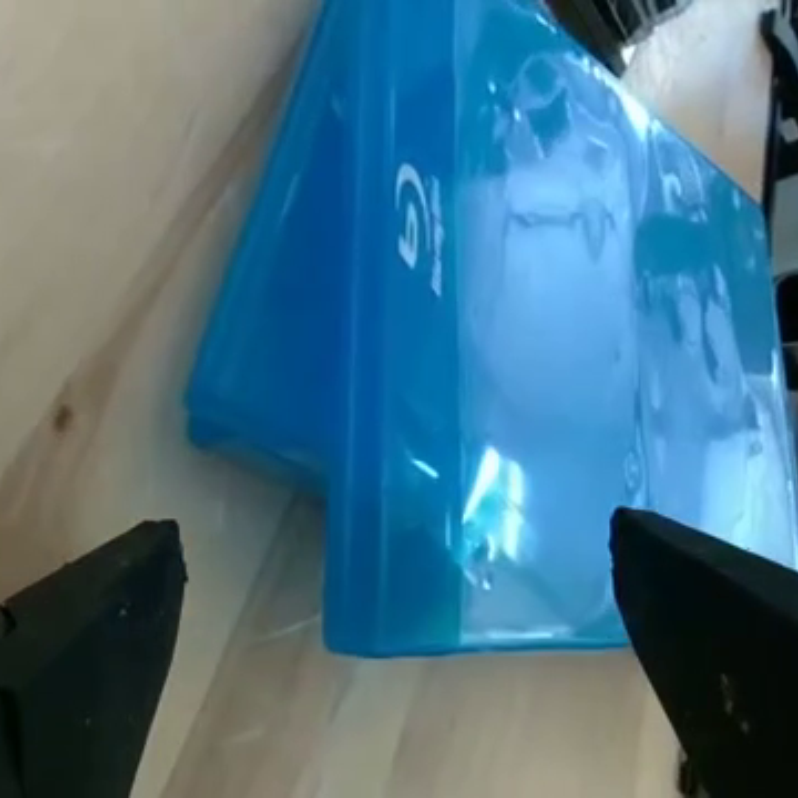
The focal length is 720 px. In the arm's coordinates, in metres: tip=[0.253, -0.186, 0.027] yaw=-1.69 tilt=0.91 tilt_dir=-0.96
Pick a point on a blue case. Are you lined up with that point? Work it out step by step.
Blue case: at (566, 373)
Spot straight below the gripper: (393, 532)
Offset right in the image ~ 0.045 m
Offset up in the image ~ 0.032 m
Image right, in the arm's axes = (cos(yaw), sin(yaw)) = (cos(-1.69), sin(-1.69)) = (-0.119, -0.993)
Image up, in the arm's axes = (-sin(yaw), cos(yaw)) = (0.993, -0.119)
Move = offset right * image right + offset up * image up = 0.045 * (-0.119, -0.993) + 0.032 * (0.993, -0.119) = (0.026, -0.048) m
Goal = tip + move = (0.253, -0.186) + (0.026, -0.048) = (0.279, -0.234) m
Length of the move = sqrt(0.026**2 + (-0.048)**2) = 0.055 m
Lined up (within 0.02 m)? 0.055 >= 0.02, so no
